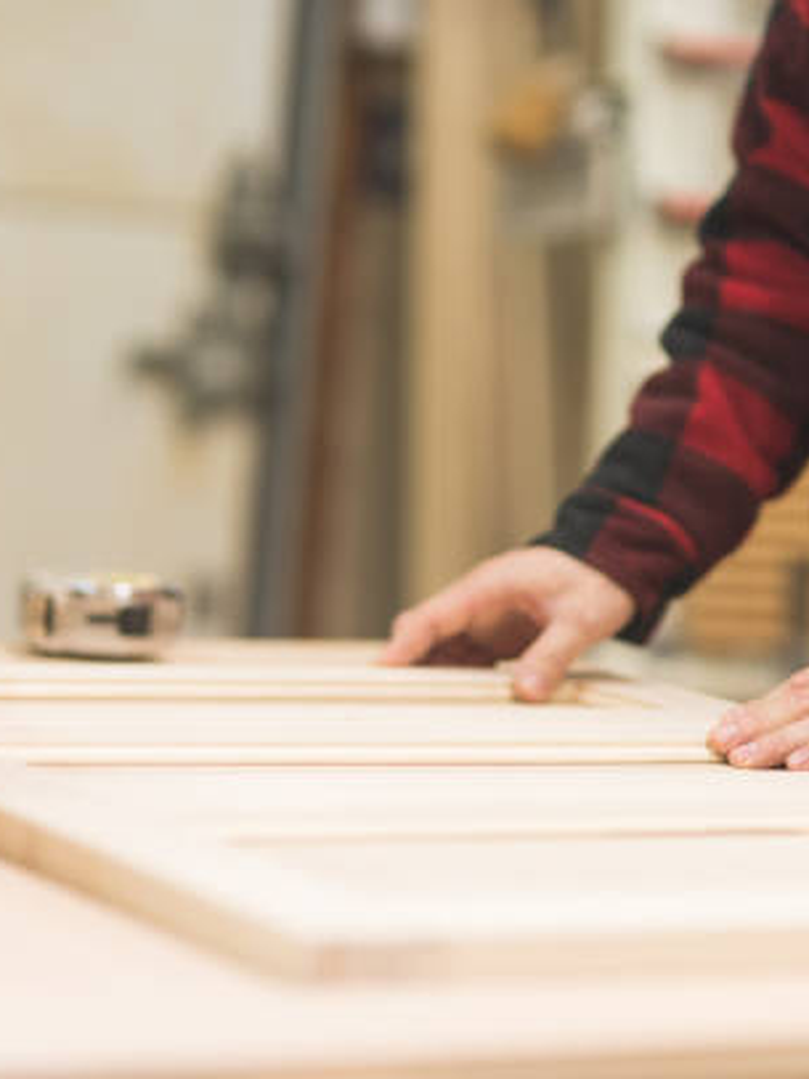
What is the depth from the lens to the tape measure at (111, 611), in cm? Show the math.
Edge pixels: (18, 611), (184, 620)
Real size across the line of sight ≈ 9.5 cm
Size in pixels = sqrt((184 - 18)^2 + (620 - 611)^2) = 166 px
Focal length ≈ 3940 px
Depth = focal length * real size / size in pixels = 3940 * 9.5 / 166 = 225.5 cm
